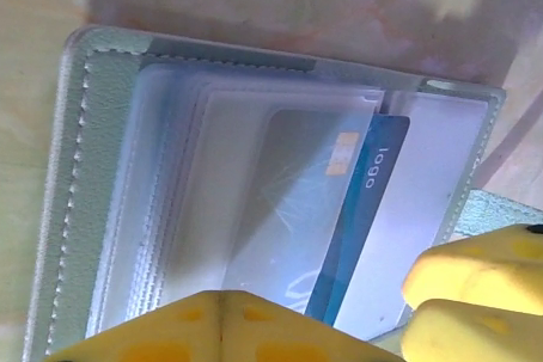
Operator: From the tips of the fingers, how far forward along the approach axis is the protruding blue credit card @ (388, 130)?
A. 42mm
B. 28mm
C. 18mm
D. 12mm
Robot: A. 42mm
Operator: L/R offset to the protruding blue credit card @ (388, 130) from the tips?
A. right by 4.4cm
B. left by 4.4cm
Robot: A. right by 4.4cm
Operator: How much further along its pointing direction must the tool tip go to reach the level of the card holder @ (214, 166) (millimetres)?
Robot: 7mm
